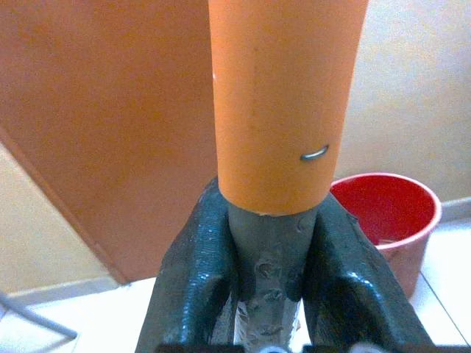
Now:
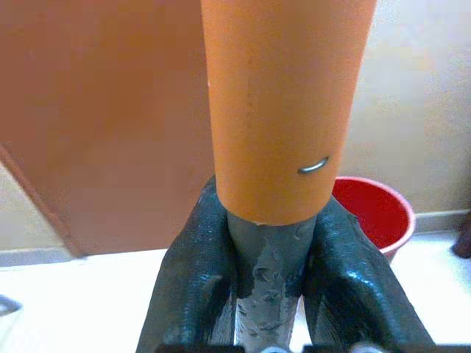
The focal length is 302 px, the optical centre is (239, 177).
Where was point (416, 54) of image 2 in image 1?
[411, 50]
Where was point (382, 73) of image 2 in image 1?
[381, 72]
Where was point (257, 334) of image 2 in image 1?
moved
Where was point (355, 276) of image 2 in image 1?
on the gripper
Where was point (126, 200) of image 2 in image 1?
[160, 224]
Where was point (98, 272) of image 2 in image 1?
[142, 295]
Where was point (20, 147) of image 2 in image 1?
[65, 187]
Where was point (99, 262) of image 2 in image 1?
[142, 286]
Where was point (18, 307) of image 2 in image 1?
[75, 335]
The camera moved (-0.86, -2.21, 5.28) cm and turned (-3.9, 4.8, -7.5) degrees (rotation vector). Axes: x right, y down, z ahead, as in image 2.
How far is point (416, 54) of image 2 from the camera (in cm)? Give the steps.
Same point in image 1: (411, 50)
Lens distortion: small
Corrected for the turn = (411, 50) rotated by (3.9, -4.8, 7.5) degrees = (399, 53)
Parallax in x = 399 − 416 = -17 px
Pixels from centre = 399 − 239 = 160 px
Depth = (focal length × move right − pixels from centre × move ahead) / parallax = (302 × (-0.86) − 160 × 5.28) / (-17) = (-259.72 − 844.8) / (-17) = -1104.52 / (-17) = 65.0 cm
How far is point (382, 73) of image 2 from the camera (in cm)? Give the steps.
Same point in image 1: (381, 72)
Lens distortion: small
Corrected for the turn = (381, 72) rotated by (3.9, -4.8, 7.5) degrees = (368, 71)
Parallax in x = 368 − 382 = -14 px
Pixels from centre = 368 − 239 = 129 px
Depth = (focal length × move right − pixels from centre × move ahead) / parallax = (302 × (-0.86) − 129 × 5.28) / (-14) = (-259.72 − 681.12) / (-14) = -940.84 / (-14) = 67.2 cm
